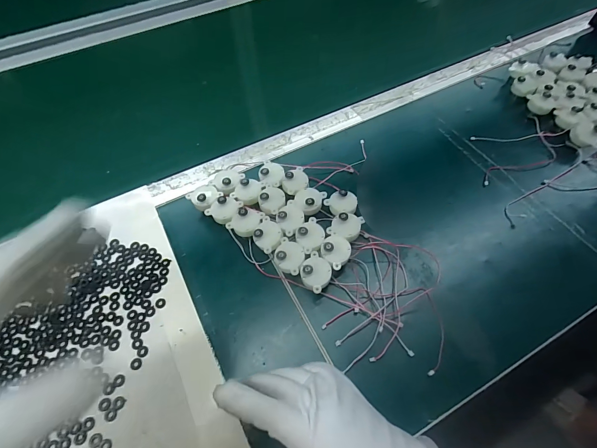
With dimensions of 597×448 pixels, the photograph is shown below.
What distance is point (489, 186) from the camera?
40.2 cm

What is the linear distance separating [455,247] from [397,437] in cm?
21.3

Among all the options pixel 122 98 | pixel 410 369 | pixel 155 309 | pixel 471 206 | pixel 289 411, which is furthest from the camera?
pixel 122 98

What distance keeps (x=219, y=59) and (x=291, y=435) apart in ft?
3.49

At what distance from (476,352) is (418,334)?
0.189 feet

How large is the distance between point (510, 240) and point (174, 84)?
1.04 meters

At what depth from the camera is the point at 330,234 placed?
34.9 centimetres

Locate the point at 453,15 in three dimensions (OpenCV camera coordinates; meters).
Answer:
(0.757, -1.021, 1.567)

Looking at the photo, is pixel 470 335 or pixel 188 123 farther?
pixel 188 123

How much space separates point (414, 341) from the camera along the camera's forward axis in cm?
31.2

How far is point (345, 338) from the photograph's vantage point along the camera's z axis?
315 mm

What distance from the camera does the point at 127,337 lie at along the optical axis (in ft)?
1.06

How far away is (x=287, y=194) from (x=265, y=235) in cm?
6.1

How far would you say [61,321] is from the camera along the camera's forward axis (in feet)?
1.09

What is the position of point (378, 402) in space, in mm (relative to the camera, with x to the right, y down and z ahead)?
(71, 159, 285)

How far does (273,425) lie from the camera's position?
23.0 cm

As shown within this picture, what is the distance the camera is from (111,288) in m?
0.35

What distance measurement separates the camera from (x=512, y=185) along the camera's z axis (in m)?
0.40

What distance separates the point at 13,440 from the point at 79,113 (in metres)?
1.03

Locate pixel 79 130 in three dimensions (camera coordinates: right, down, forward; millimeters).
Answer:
(-732, -314, 1071)

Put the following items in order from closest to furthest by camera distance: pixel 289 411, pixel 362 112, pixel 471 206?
1. pixel 289 411
2. pixel 471 206
3. pixel 362 112
